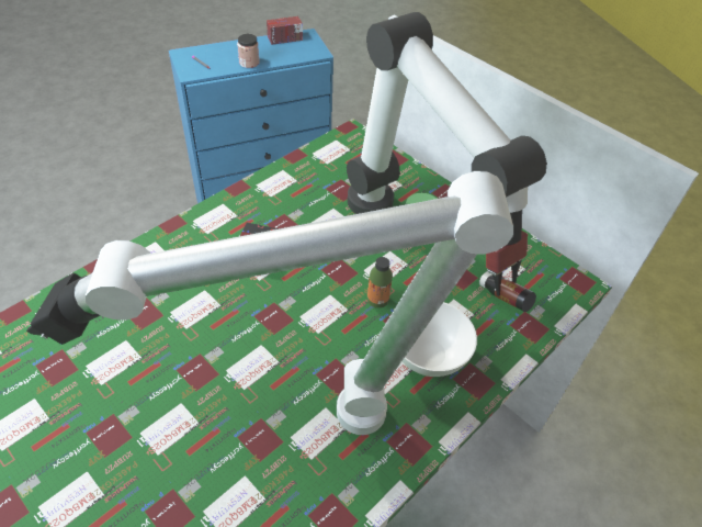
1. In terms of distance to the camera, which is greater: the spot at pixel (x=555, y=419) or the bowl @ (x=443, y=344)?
The spot at pixel (x=555, y=419)
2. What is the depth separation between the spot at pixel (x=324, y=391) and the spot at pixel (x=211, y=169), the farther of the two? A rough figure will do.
Approx. 1.3 meters
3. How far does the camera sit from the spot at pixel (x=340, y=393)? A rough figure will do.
Approx. 1.2 meters
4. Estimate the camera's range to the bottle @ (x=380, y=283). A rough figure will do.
Approx. 1.3 meters
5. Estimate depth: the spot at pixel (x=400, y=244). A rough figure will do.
Approx. 0.8 meters
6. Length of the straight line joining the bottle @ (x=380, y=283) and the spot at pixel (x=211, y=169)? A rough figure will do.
Approx. 1.4 meters
